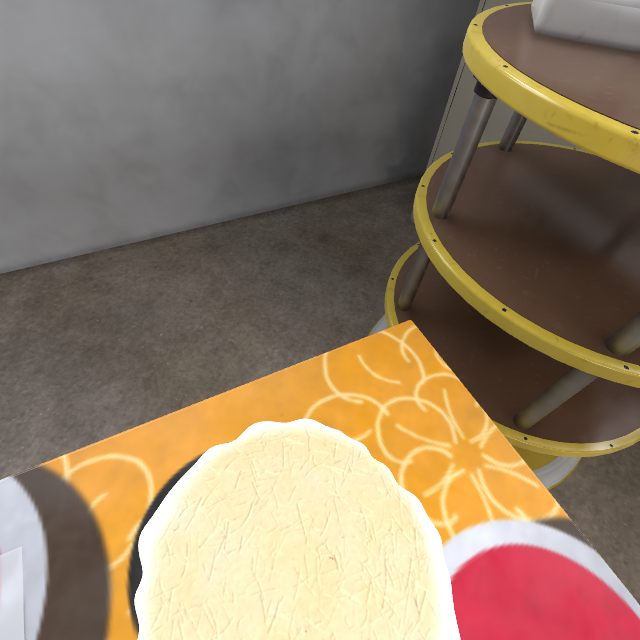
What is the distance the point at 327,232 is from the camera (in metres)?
1.594

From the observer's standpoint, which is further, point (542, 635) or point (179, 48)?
point (179, 48)

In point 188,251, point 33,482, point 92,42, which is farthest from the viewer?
point 188,251

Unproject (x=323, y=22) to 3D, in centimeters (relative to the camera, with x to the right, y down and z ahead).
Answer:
(1.1, -96.7, 120.0)

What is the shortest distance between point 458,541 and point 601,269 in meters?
0.482

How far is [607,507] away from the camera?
38.59 inches

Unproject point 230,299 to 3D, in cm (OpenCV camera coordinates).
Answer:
(-32.1, -7.4, 132.3)

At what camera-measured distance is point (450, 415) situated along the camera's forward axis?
305 mm

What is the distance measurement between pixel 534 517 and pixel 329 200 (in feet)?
5.381

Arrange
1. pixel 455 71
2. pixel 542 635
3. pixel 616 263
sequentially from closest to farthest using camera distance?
pixel 542 635
pixel 616 263
pixel 455 71

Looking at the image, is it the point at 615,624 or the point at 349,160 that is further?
the point at 349,160

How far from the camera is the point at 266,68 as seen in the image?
1223 millimetres

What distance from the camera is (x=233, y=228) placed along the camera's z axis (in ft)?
5.131

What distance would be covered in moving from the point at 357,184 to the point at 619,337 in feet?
4.988

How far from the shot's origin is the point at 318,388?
0.311m

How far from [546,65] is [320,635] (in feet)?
1.746

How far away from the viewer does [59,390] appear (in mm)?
1067

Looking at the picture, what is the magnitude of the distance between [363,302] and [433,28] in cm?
106.2

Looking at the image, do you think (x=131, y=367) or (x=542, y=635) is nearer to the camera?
(x=542, y=635)

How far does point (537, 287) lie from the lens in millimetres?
503

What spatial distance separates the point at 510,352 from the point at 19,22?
1.366 meters

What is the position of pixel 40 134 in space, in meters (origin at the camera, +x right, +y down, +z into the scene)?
(-0.816, -0.541, 1.077)

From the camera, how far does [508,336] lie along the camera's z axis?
74.3 cm
